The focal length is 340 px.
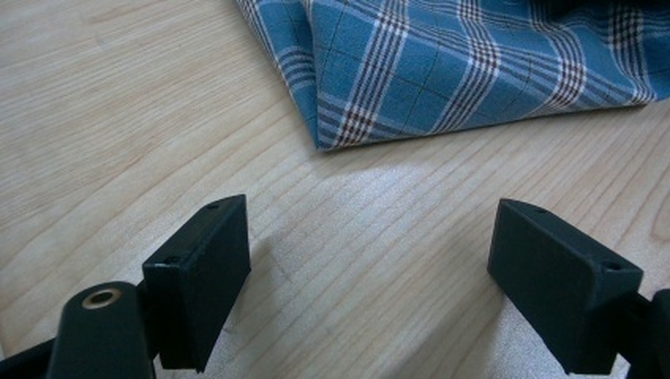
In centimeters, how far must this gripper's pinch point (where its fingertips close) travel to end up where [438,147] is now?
4.0

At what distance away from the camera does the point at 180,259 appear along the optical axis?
61mm

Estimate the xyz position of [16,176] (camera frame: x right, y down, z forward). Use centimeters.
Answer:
(-11.2, -0.5, 12.0)

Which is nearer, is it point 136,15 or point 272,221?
point 272,221

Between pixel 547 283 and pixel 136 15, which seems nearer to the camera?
pixel 547 283

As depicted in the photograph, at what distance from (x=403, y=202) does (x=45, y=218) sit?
118 mm

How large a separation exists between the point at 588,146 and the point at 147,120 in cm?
16.8

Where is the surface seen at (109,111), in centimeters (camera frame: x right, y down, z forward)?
(-8.9, -3.1, 13.5)

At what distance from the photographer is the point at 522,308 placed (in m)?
0.078

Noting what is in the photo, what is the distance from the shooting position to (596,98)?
131 mm

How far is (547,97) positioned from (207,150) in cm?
12.7

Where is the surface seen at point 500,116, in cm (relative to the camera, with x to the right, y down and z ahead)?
(6.2, -2.8, 12.9)

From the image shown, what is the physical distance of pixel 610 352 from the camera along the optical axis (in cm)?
6.3

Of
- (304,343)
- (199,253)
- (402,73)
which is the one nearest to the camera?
(199,253)

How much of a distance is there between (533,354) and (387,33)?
0.341 feet

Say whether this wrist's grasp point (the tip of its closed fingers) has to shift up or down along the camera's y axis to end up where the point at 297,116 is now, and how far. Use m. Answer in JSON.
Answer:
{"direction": "up", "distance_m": 0.036}

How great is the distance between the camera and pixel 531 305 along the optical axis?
76 mm

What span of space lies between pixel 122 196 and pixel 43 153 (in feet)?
0.128

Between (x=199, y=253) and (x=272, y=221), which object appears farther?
(x=272, y=221)

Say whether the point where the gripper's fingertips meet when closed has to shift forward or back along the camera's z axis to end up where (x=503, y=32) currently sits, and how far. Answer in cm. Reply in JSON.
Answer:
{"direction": "forward", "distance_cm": 2.9}

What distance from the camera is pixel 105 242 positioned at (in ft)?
0.353

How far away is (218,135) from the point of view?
5.08 inches

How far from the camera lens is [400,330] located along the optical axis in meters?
0.096

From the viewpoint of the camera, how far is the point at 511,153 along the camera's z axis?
126 millimetres

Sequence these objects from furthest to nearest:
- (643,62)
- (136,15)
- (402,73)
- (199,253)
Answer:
1. (136,15)
2. (643,62)
3. (402,73)
4. (199,253)

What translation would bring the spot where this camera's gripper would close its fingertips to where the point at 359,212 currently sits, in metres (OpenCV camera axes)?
(-0.002, 0.000, 0.000)

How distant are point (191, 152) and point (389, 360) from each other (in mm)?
96
